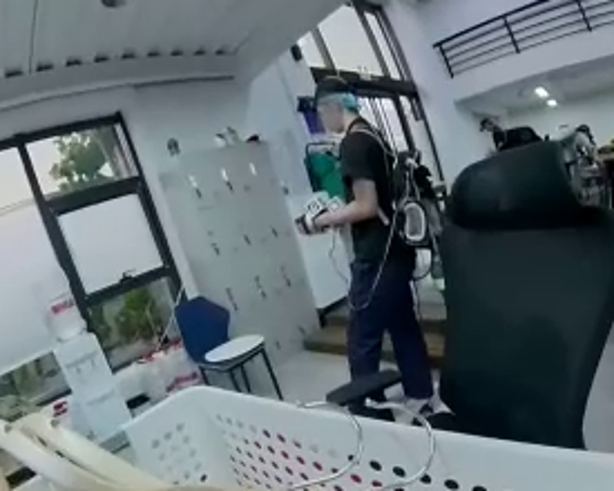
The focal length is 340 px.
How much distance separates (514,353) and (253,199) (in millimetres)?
2323

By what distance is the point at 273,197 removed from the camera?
2989 mm

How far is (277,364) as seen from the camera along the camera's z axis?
2777mm

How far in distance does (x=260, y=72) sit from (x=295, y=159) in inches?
37.21

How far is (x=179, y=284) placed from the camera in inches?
118.78

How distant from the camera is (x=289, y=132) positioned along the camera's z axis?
12.798 feet

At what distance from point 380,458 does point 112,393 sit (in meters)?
2.300

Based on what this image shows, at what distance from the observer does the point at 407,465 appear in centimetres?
17.7

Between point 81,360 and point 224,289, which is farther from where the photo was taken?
point 224,289

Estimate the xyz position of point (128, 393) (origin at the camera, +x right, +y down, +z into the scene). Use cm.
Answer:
(-129.9, 108.0, 210.6)

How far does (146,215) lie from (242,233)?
0.986m

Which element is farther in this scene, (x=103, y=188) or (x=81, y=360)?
(x=103, y=188)

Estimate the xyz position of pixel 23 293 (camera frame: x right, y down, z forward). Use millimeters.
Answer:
(-2234, 274, 2093)

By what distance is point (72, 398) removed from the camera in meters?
1.744

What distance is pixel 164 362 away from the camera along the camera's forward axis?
7.595 feet

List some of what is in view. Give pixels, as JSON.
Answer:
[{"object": "white perforated basket", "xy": [507, 489]}]

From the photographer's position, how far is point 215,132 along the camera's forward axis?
328.9 centimetres

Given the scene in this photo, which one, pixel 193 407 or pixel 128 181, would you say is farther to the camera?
pixel 128 181
